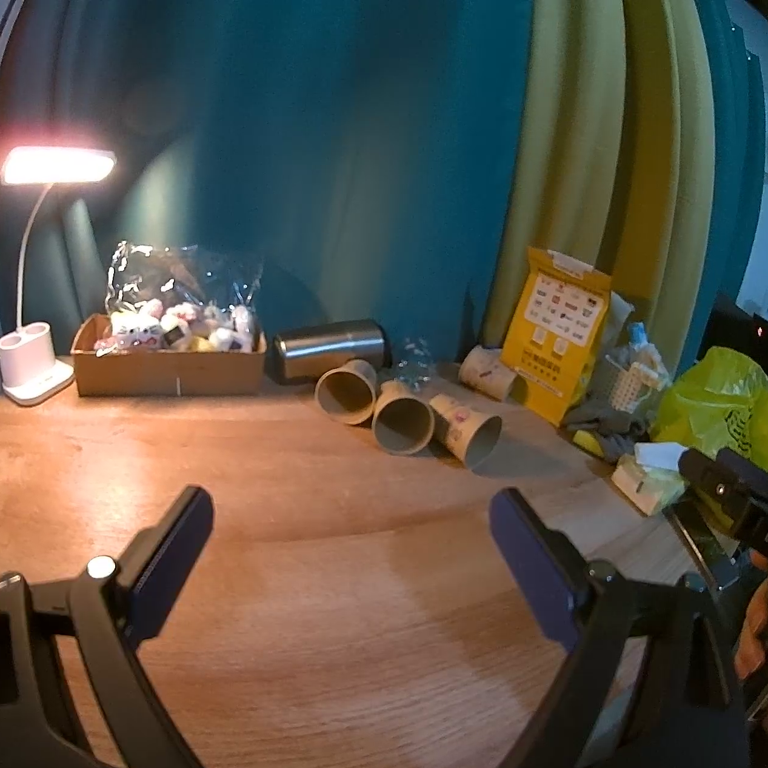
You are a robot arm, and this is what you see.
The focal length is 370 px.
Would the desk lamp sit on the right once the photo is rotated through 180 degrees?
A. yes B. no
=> A
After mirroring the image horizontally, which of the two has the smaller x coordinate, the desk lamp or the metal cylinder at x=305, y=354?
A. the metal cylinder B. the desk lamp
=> A
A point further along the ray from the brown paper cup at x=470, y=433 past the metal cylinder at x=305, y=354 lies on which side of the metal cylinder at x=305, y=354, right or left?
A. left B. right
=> A
